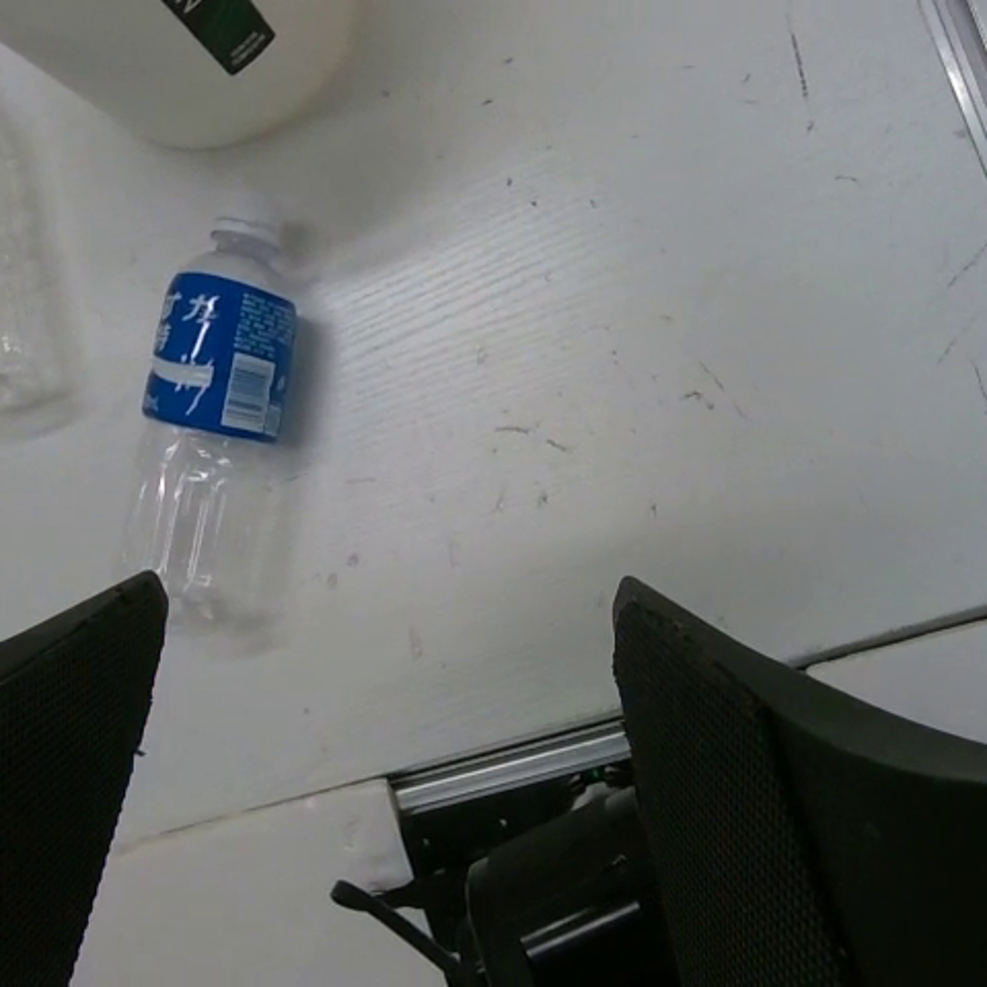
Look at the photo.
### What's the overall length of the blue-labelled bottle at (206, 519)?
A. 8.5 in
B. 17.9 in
A. 8.5 in

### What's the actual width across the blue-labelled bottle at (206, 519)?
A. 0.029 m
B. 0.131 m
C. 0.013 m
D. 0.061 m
D. 0.061 m

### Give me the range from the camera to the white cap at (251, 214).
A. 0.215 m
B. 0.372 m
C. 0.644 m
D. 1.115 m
B. 0.372 m

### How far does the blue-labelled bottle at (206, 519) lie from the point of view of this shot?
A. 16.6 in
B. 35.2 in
A. 16.6 in

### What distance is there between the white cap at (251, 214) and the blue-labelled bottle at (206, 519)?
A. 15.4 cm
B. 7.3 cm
A. 15.4 cm

